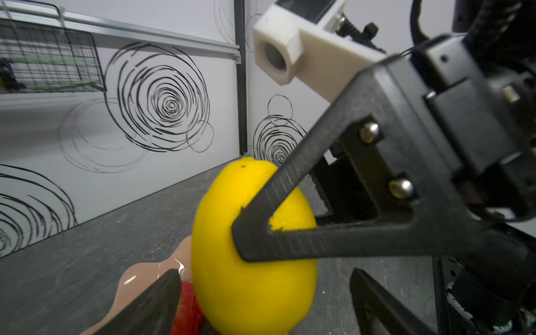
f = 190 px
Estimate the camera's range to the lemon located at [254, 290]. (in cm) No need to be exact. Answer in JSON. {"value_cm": 8}
